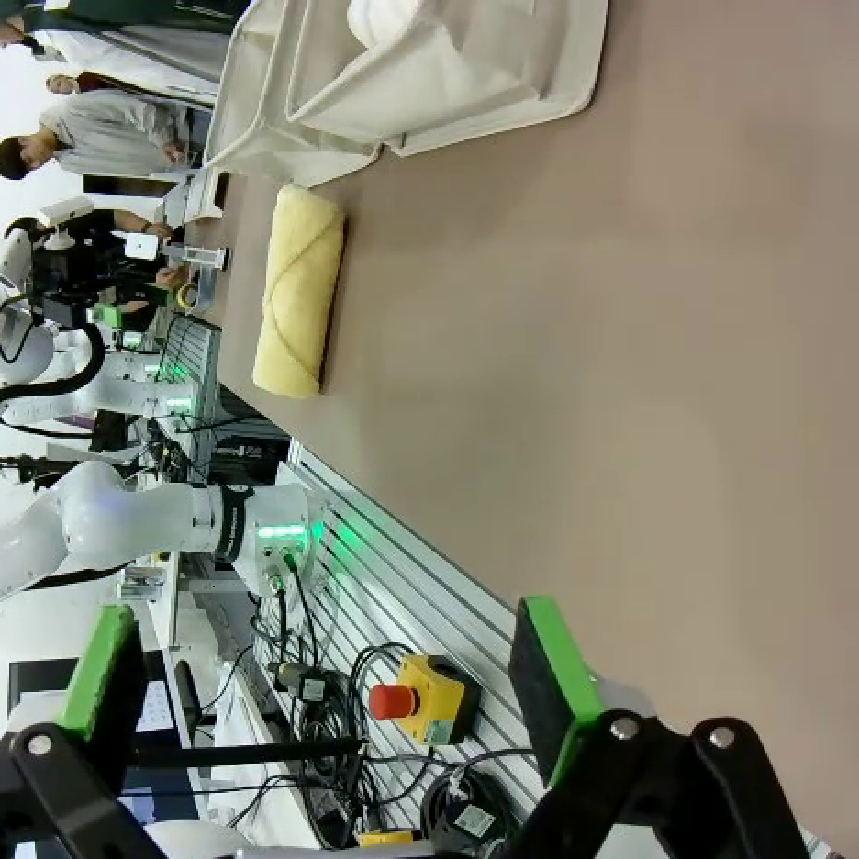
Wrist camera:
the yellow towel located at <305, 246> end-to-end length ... 212 mm.
